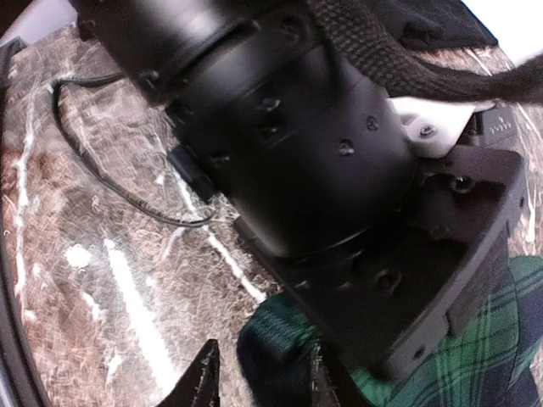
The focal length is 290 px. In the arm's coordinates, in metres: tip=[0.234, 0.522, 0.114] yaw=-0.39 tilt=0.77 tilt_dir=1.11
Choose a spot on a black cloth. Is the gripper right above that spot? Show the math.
Black cloth: pixel (422, 25)
Spot straight below the gripper: (264, 351)
Error right in the picture ≈ 0.183 m
Error up in the picture ≈ 0.286 m
Picture right, in the arm's axes = (cos(yaw), sin(yaw)) = (cos(-0.39), sin(-0.39)) = (0.925, -0.380)
Picture up, in the arm's axes = (-sin(yaw), cos(yaw)) = (0.380, 0.925)
Move = error right * picture right + error up * picture up = 0.183 * (0.925, -0.380) + 0.286 * (0.380, 0.925) = (0.278, 0.195) m
New position = tip + move = (0.234, 0.522) + (0.278, 0.195) = (0.512, 0.717) m
Distance to move = sqrt(0.278^2 + 0.195^2) = 0.340 m
Lined up (within 0.02 m)? 0.340 >= 0.02, so no
